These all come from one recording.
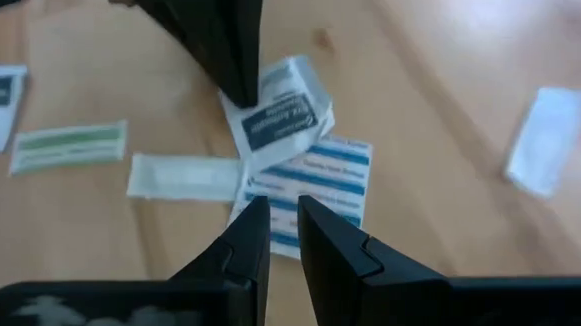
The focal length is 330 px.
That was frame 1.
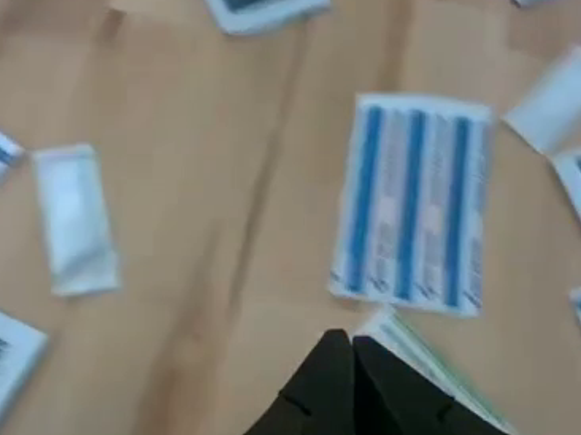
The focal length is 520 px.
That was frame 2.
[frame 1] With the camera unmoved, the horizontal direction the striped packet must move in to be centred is right.
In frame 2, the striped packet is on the right.
